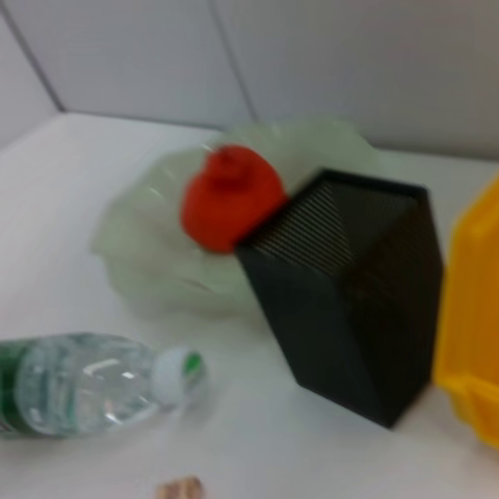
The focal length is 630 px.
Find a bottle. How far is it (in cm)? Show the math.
Location: (77, 384)
Endpoints: (103, 335), (103, 431)
Size in the image = 431 - 335 = 96 px
Physical size: about 5.7 cm
Depth = focal length * physical size / size in the image = 630 * 5.7 / 96 = 37.4 cm
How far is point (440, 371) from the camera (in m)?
0.268
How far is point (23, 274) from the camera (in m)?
0.572
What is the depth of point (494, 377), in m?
0.288
